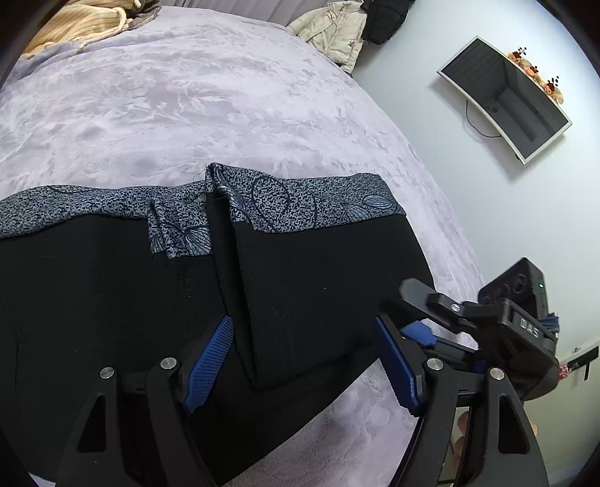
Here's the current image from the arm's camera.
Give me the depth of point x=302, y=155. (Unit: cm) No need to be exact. Around 26cm.
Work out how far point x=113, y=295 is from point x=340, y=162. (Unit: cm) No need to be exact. Roughly 30cm.
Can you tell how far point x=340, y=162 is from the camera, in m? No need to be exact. Depth: 0.30m.
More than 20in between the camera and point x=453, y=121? yes
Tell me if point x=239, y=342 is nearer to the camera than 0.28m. yes
